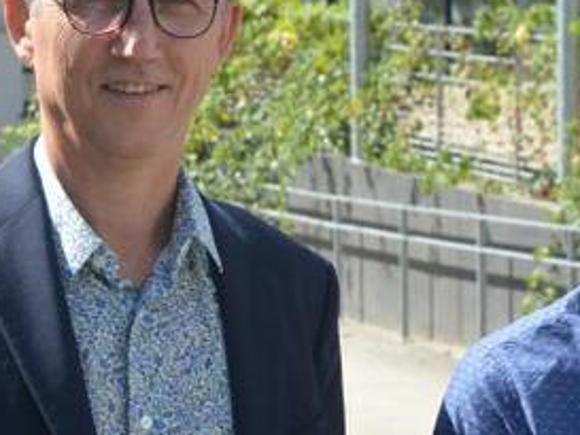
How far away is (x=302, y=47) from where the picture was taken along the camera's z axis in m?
16.2

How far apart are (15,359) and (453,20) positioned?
32.1 meters

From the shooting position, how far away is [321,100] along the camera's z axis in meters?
15.8

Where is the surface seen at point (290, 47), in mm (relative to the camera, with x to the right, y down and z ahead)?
(0, -1219, 16334)

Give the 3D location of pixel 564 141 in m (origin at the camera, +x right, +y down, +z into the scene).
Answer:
(1.52, -0.42, 12.62)

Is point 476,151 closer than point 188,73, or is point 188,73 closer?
point 188,73

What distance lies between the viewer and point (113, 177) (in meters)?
2.93

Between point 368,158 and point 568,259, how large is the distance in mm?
3368

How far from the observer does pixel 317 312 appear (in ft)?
10.3

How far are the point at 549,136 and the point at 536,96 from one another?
0.83ft

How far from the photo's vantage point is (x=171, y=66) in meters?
2.87

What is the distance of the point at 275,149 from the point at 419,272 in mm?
2013

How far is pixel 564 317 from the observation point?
3.08 m

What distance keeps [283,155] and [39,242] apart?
13037 millimetres

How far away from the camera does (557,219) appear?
41.4ft

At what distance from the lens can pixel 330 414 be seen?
3098 millimetres

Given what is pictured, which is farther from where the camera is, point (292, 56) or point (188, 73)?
point (292, 56)

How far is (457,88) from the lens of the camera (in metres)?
14.7

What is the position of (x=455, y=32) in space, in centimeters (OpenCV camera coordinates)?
(109, -121, 1493)

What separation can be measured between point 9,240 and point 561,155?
995cm
